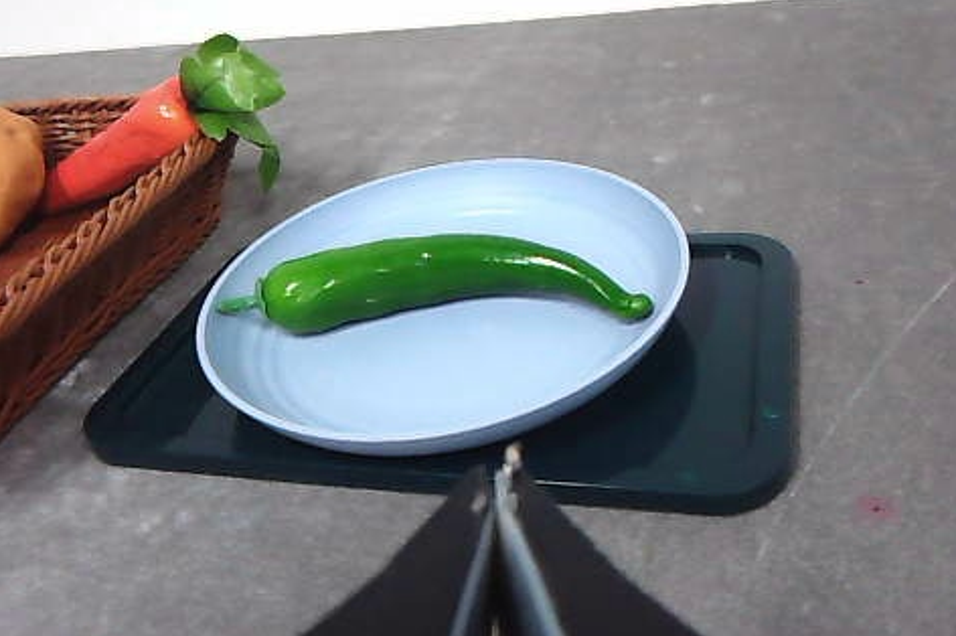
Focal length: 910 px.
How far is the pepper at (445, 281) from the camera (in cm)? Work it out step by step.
Actual size ≈ 14.5 cm
Endpoints: (255, 290), (607, 274)
Size in pixels = sqrt((607 - 255)^2 + (290 - 274)^2) = 352 px
Depth = focal length * actual size / size in pixels = 910 * 14.5 / 352 = 37.5 cm
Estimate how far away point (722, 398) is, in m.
0.322
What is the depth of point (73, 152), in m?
0.496
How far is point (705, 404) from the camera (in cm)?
32.1
